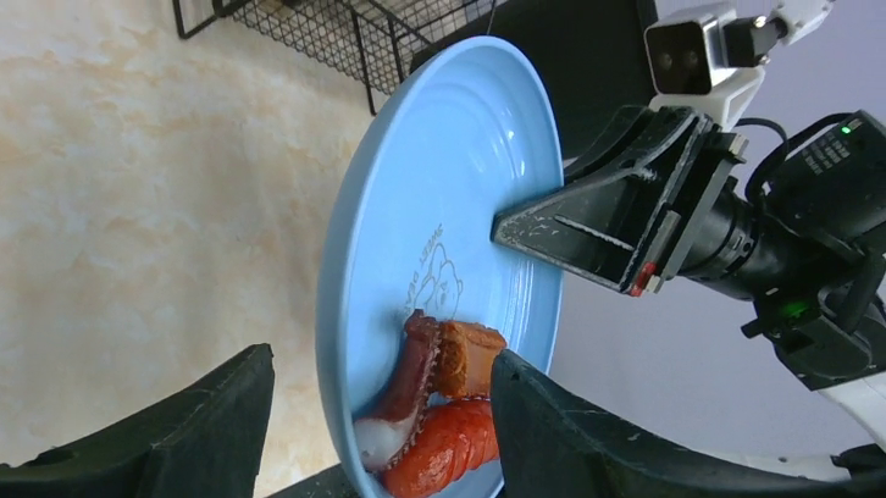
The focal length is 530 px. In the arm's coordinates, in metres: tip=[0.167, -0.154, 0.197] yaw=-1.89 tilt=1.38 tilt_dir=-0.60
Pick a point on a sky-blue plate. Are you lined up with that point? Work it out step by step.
Sky-blue plate: at (457, 155)
Where the gripper would land if lowered vertically: (52, 413)
Gap right in the picture ≈ 0.056 m
Gap up in the picture ≈ 0.101 m
Picture right, in the arm's axes = (cos(yaw), sin(yaw)) = (cos(-1.89), sin(-1.89)) = (-0.314, -0.949)
Picture up, in the arm's axes = (-sin(yaw), cos(yaw)) = (0.949, -0.314)
Move = gap right * picture right + gap up * picture up = 0.056 * (-0.314, -0.949) + 0.101 * (0.949, -0.314) = (0.078, -0.085) m
New position = tip + move = (0.167, -0.154) + (0.078, -0.085) = (0.245, -0.239) m
Distance to move = sqrt(0.078^2 + (-0.085)^2) = 0.115 m
Lined up (within 0.02 m)? 0.115 >= 0.02, so no
